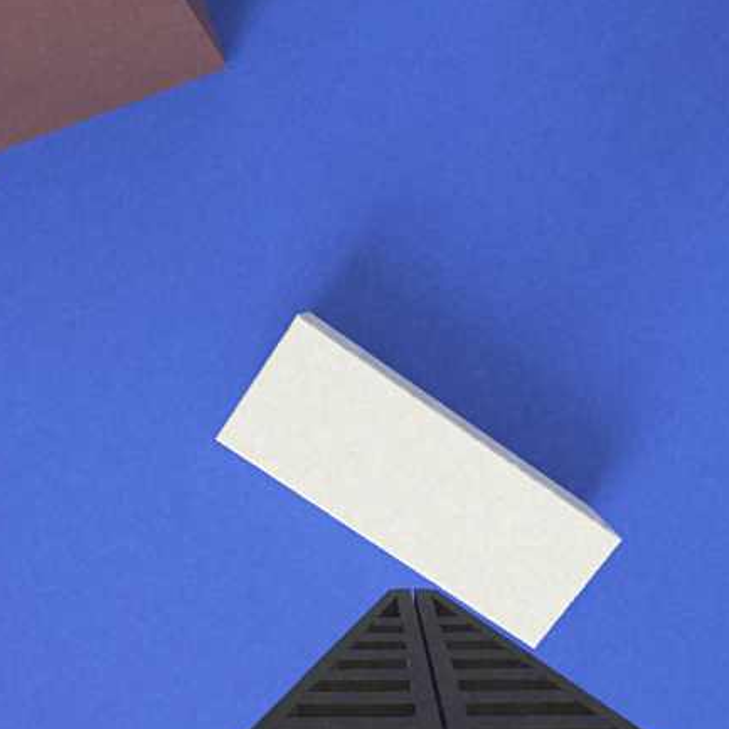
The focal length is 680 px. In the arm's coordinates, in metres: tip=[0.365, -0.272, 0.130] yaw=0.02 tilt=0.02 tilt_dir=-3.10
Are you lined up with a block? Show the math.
Block: at (418, 480)
Spot straight below the gripper: (401, 524)
Gap right in the picture ≈ 0.004 m
Gap up in the picture ≈ 0.012 m
Picture right, in the arm's axes = (cos(yaw), sin(yaw)) = (cos(0.02), sin(0.02)) = (1.000, 0.020)
Picture up, in the arm's axes = (-sin(yaw), cos(yaw)) = (-0.020, 1.000)
Move = gap right × picture right + gap up × picture up = 0.004 × (1.000, 0.020) + 0.012 × (-0.020, 1.000) = (0.004, 0.012) m
New position = tip + move = (0.365, -0.272) + (0.004, 0.012) = (0.369, -0.260) m
Distance to move = √(0.004² + 0.012²) = 0.013 m
Lined up (within 0.02 m)? 0.013 < 0.02, so yes
